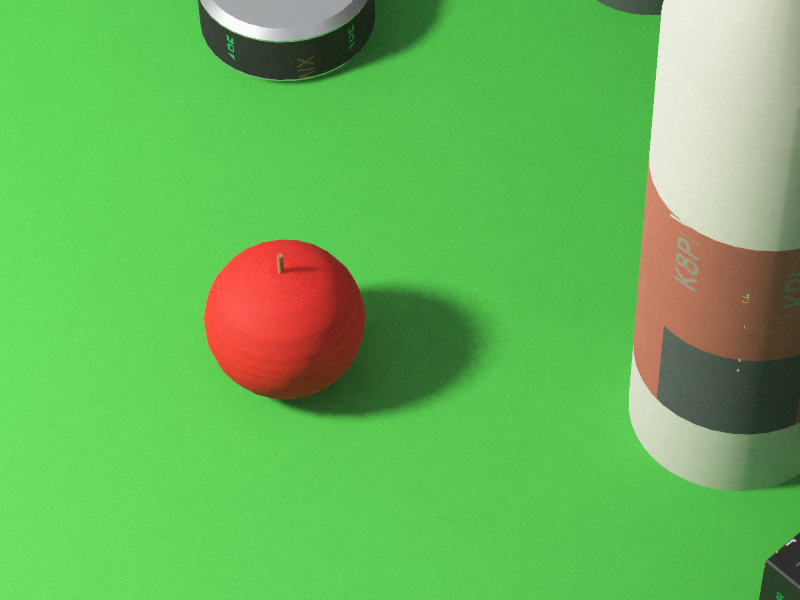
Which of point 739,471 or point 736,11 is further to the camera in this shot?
point 739,471

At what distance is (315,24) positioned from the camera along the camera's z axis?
123.5 cm

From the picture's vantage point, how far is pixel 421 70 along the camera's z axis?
4.144 ft

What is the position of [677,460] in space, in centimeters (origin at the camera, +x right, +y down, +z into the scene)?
(11.6, 6.7, 110.2)

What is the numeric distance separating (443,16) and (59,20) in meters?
0.188

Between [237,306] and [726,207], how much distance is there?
0.230m

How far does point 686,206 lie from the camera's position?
3.236ft

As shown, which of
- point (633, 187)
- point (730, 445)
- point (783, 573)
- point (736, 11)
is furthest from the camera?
point (633, 187)

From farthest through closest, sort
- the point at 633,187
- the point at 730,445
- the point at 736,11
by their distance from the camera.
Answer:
the point at 633,187, the point at 730,445, the point at 736,11

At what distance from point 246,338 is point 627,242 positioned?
19.7 centimetres

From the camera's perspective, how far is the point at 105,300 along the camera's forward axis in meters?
1.175

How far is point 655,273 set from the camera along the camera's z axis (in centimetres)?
103.5

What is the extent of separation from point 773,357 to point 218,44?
352mm

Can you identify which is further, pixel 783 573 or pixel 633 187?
pixel 633 187

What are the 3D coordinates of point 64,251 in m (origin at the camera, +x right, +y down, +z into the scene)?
(-0.152, -0.022, 1.194)

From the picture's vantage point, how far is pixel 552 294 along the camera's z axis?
1.173 meters

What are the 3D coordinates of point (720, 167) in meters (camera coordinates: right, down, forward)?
(0.117, -0.048, 0.958)

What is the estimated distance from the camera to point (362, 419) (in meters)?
1.131

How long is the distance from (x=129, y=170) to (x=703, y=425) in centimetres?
31.2

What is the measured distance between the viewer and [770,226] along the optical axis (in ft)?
3.194

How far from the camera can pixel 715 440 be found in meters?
1.079

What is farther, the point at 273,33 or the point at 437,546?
the point at 273,33
